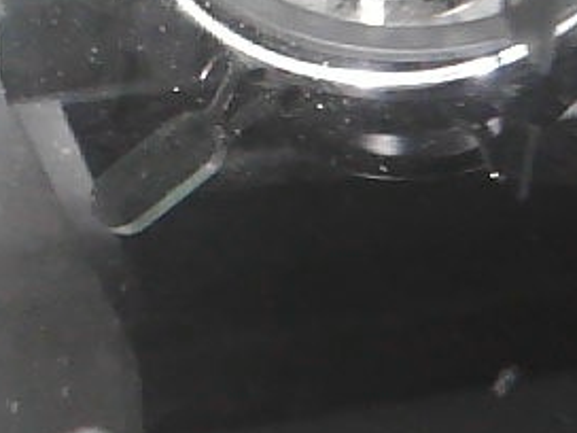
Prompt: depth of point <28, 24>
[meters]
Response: 0.379

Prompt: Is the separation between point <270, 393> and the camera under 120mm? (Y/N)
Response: N

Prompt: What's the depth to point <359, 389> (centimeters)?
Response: 29.0

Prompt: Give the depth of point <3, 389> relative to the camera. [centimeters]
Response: 30.3

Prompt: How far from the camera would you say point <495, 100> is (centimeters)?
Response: 34.1

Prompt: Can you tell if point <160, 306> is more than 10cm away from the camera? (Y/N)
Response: Y

